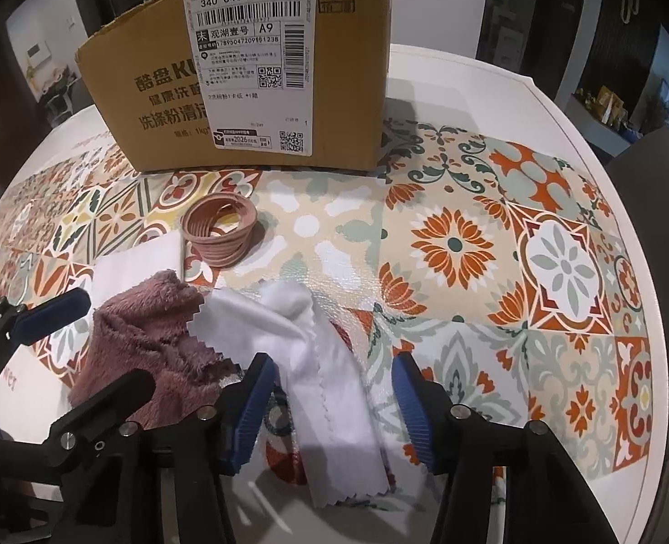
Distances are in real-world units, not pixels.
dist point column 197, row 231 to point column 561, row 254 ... 25 cm
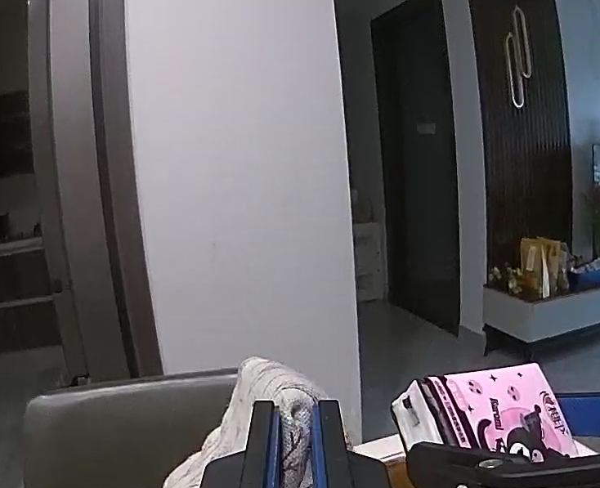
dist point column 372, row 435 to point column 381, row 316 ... 152 cm
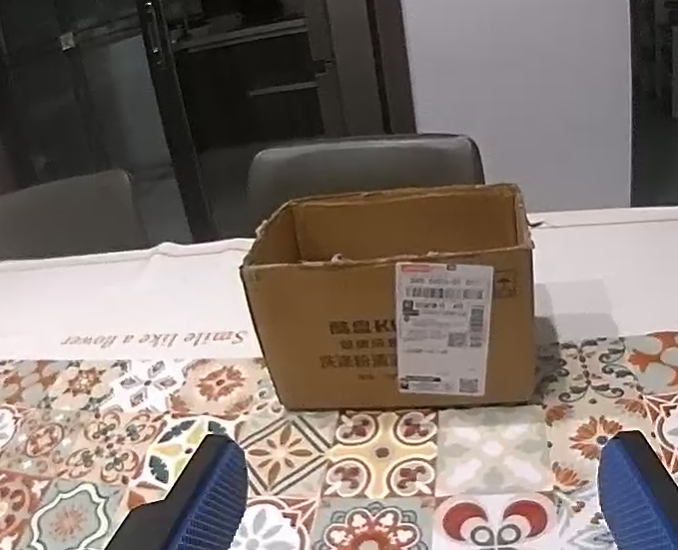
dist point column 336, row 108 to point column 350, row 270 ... 150 cm
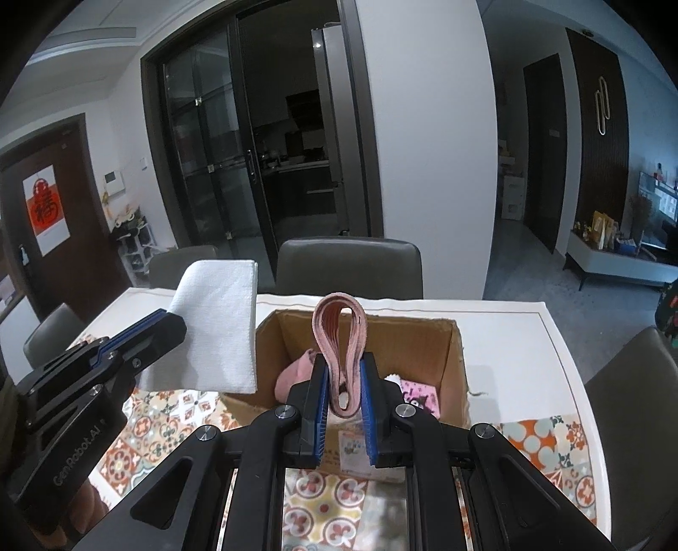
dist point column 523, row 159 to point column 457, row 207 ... 237 cm
